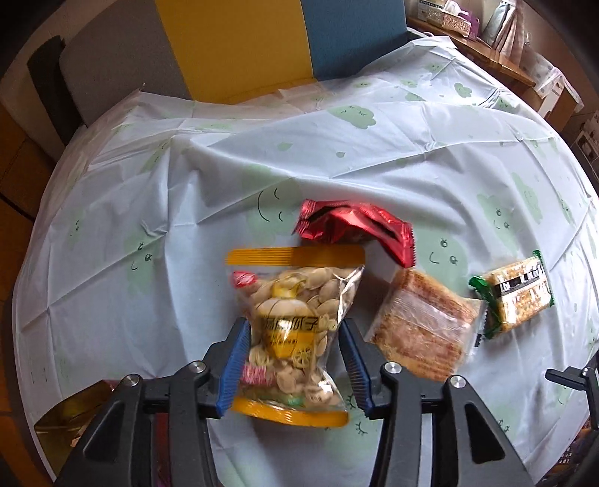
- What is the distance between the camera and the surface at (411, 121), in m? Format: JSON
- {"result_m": 0.191}
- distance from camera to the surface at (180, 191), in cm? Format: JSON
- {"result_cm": 17.7}
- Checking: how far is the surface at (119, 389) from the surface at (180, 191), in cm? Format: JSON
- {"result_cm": 16.7}
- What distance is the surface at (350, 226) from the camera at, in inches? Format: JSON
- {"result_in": 5.1}
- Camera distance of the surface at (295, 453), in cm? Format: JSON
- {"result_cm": 10.8}
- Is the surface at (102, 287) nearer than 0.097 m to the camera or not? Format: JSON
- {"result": false}
